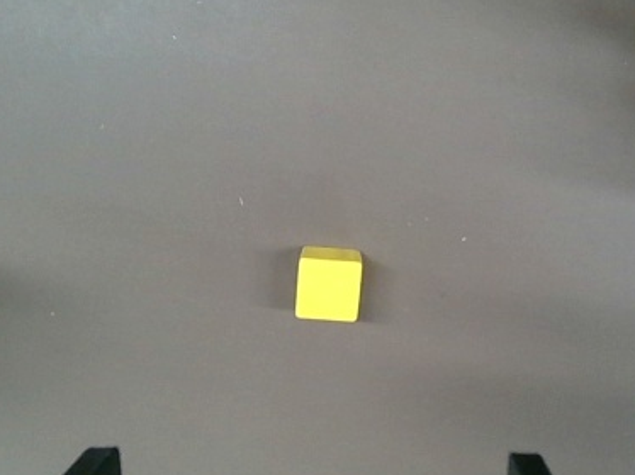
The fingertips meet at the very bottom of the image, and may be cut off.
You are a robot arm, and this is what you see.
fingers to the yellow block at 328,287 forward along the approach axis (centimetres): 35.5
